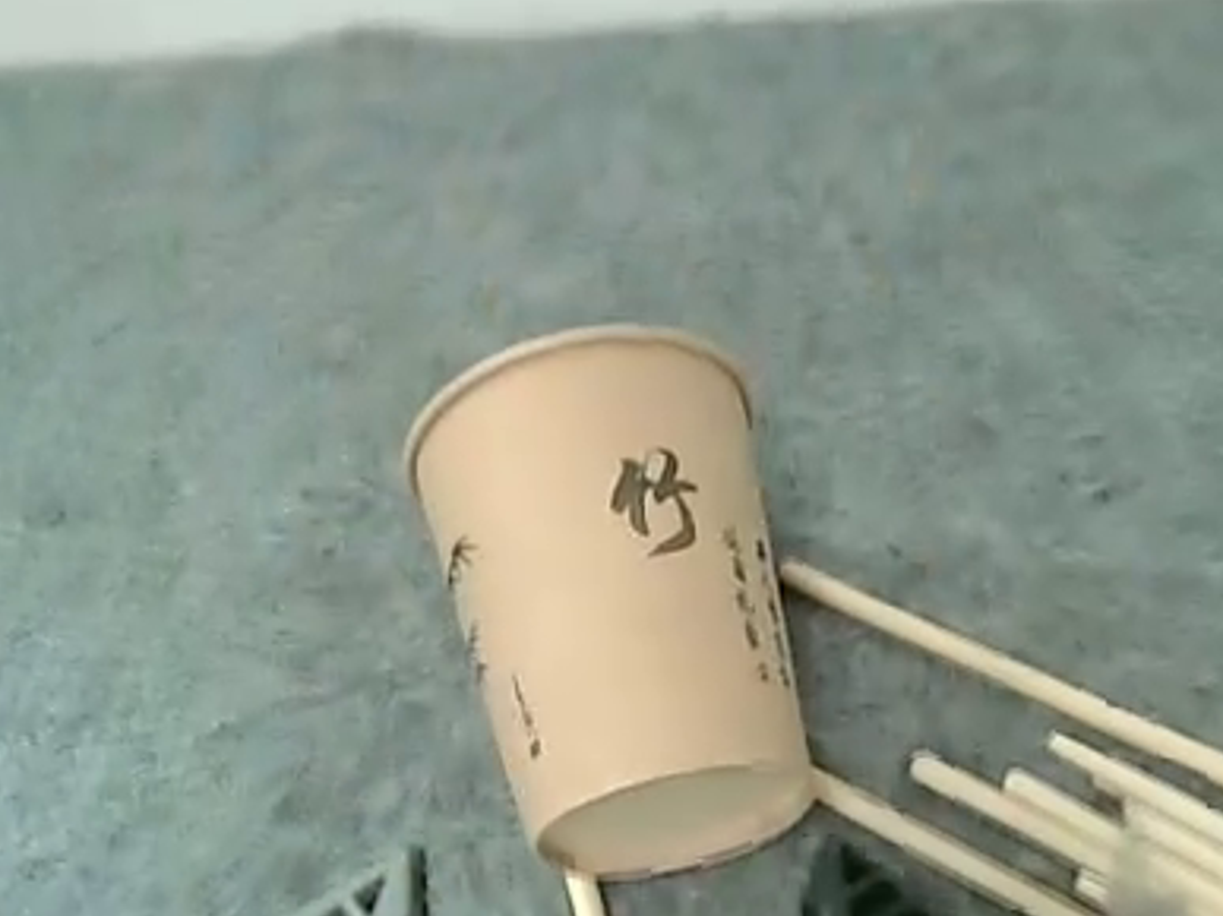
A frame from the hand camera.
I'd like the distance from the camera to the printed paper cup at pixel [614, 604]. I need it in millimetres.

approx. 248 millimetres

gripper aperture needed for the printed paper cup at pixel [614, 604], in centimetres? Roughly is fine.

approx. 6 centimetres

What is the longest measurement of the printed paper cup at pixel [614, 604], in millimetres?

approx. 104 millimetres

